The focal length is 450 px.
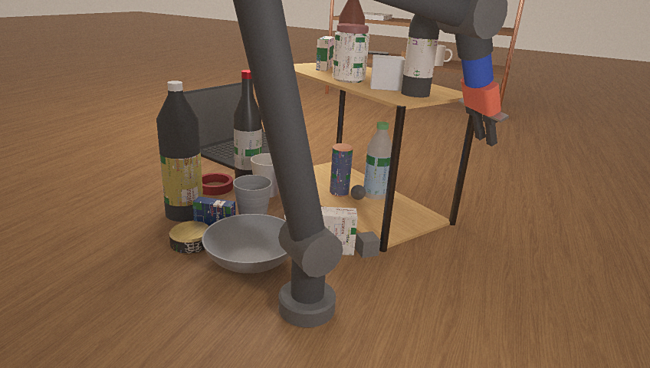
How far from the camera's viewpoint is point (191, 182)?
1.013 m

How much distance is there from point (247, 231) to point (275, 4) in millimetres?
556

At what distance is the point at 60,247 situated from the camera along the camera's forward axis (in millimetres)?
918

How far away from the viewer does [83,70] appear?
2.491 metres

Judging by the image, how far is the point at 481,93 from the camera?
77.8cm

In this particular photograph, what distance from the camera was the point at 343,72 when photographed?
1013mm

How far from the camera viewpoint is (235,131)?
3.965 feet

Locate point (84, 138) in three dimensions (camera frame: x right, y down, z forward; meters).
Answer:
(-0.803, -0.152, 1.510)

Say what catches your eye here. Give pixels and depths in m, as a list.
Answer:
- can (340, 169): 1.159 m
- bottle (378, 163): 1.151 m
- box (342, 225): 0.925 m

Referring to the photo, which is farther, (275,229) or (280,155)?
(275,229)

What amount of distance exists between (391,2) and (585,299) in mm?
664

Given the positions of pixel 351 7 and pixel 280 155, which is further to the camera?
pixel 351 7

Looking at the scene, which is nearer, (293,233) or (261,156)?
(293,233)

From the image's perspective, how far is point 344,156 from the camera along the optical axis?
3.754 ft

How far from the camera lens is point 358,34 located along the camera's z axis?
98.2cm

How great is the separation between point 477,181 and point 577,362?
72.1 centimetres

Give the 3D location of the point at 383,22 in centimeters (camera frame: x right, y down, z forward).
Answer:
(27.3, -75.0, 210.1)

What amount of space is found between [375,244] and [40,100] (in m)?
1.692
